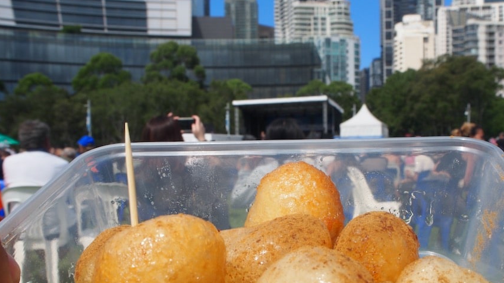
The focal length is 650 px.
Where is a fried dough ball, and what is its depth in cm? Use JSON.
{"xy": [161, 277], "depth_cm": 17.5}
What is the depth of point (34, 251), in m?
0.221
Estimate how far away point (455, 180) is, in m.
0.260
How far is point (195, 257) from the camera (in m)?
0.179
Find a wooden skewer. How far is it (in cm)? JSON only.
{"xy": [130, 176], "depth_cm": 21.3}
